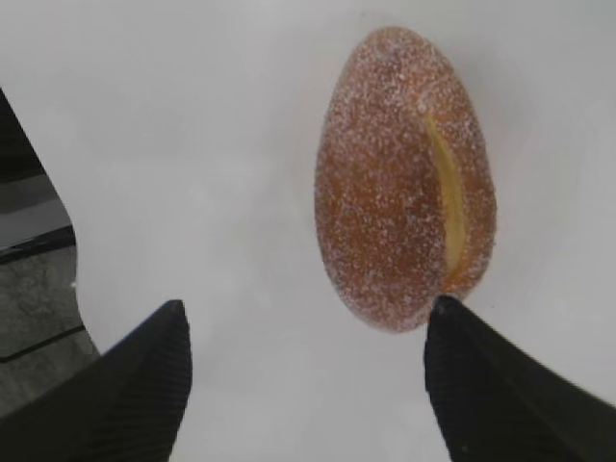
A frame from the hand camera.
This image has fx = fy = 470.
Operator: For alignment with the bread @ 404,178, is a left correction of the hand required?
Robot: no
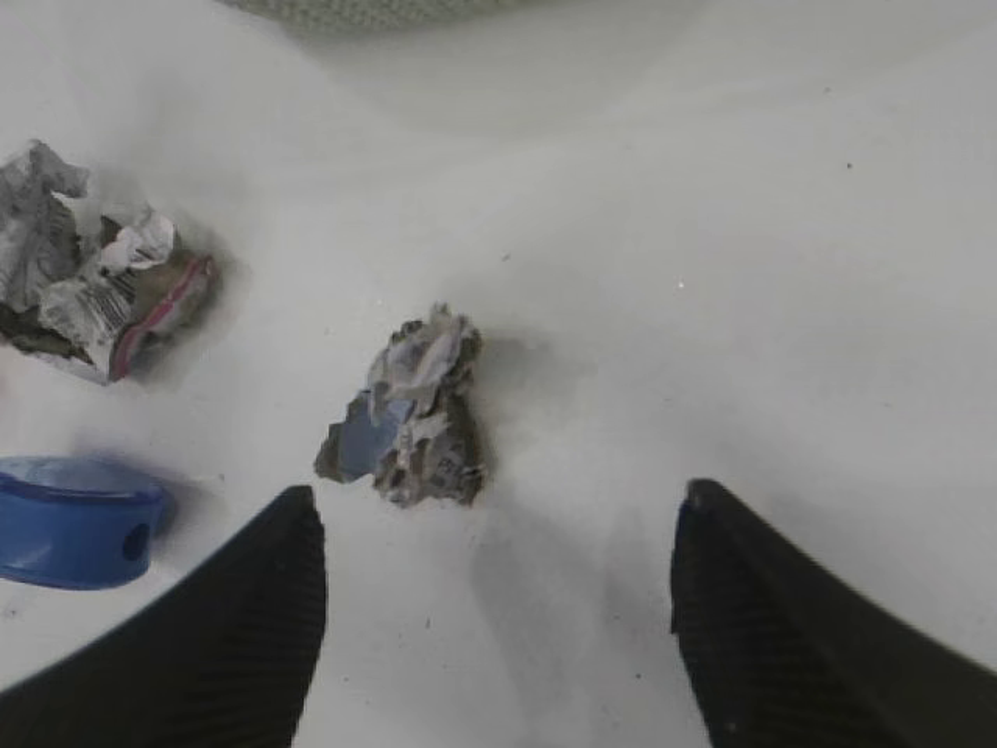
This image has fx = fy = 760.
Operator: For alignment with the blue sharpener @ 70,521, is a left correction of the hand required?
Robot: yes
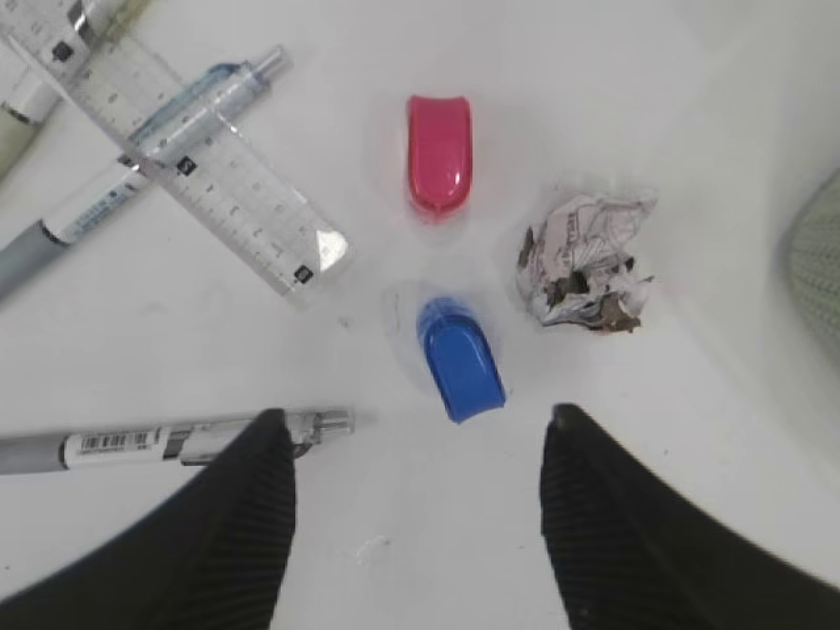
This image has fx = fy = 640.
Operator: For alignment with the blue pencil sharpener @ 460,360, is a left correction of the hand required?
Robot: no
